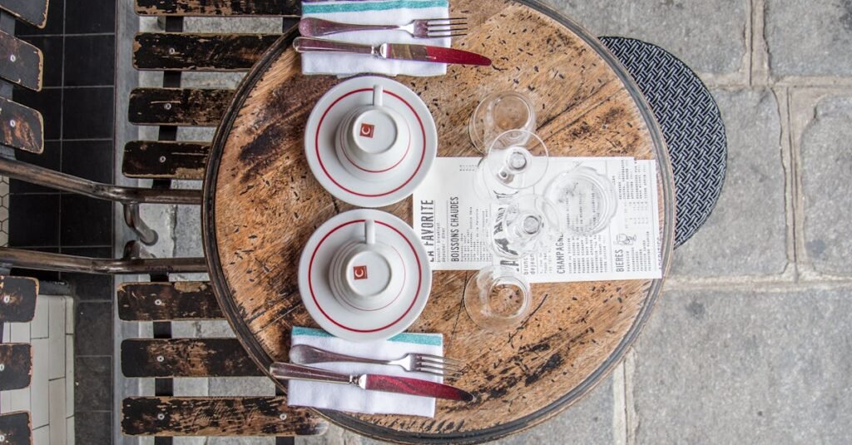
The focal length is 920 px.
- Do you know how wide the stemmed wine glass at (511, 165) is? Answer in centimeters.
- Best guess: 6.7 cm.
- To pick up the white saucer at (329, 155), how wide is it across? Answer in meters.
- Probably around 0.148 m.
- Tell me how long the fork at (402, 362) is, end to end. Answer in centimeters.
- Looks like 19.4 cm.
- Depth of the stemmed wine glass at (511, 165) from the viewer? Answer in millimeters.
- Its depth is about 1056 mm.
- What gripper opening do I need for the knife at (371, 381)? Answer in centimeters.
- It's about 1.7 cm across.
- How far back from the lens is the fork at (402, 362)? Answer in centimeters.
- 102.4 cm or so.
